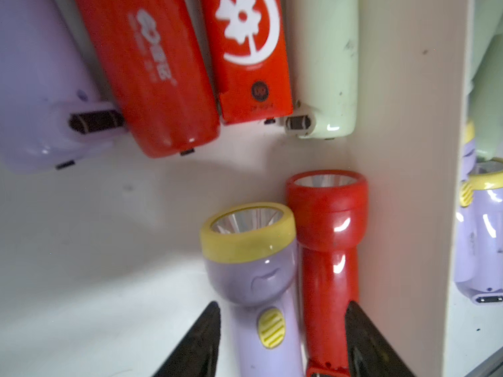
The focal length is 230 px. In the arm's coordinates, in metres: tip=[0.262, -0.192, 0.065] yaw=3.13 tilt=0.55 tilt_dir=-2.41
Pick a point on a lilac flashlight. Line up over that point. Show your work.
Lilac flashlight: at (257, 283)
Where the gripper would land: (274, 299)
Gap right in the image ≈ -0.009 m
Gap up in the image ≈ 0.011 m
Image right, in the arm's axes = (cos(yaw), sin(yaw)) = (cos(3.13), sin(3.13)) = (-1.000, 0.012)
Image up, in the arm's axes = (-sin(yaw), cos(yaw)) = (-0.012, -1.000)
Move = gap right × image right + gap up × image up = -0.009 × (-1.000, 0.012) + 0.011 × (-0.012, -1.000) = (0.009, -0.011) m
Target = tip + move = (0.262, -0.192) + (0.009, -0.011) = (0.271, -0.203) m
Length of the move = √(0.009² + (-0.011)²) = 0.014 m
Already lined up (within 0.02 m)? 0.014 < 0.02, so yes
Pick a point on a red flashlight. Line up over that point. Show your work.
Red flashlight: at (329, 230)
Where the gripper would land: (274, 299)
Gap right in the image ≈ 0.029 m
Gap up in the image ≈ 0.026 m
Image right, in the arm's axes = (cos(yaw), sin(yaw)) = (cos(3.13), sin(3.13)) = (-1.000, 0.012)
Image up, in the arm's axes = (-sin(yaw), cos(yaw)) = (-0.012, -1.000)
Move = gap right × image right + gap up × image up = 0.029 × (-1.000, 0.012) + 0.026 × (-0.012, -1.000) = (-0.029, -0.026) m
Target = tip + move = (0.262, -0.192) + (-0.029, -0.026) = (0.233, -0.218) m
Length of the move = √((-0.029)² + (-0.026)²) = 0.039 m
Already lined up (within 0.02 m)? 0.039 ≥ 0.02, so no
